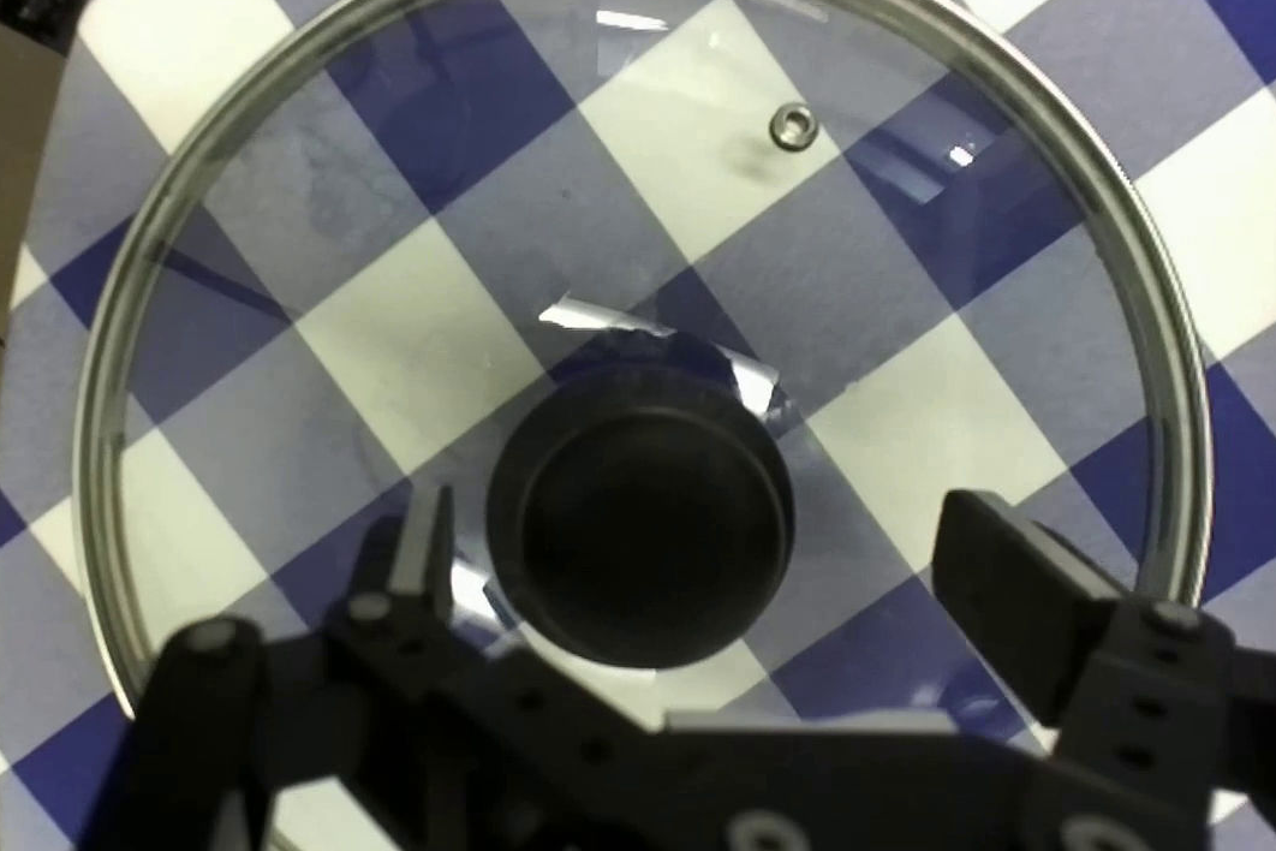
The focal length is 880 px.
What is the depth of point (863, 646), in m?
0.204
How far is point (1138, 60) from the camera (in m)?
0.190
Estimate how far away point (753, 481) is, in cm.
14.9
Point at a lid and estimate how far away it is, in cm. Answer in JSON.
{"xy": [537, 191], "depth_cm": 19.8}
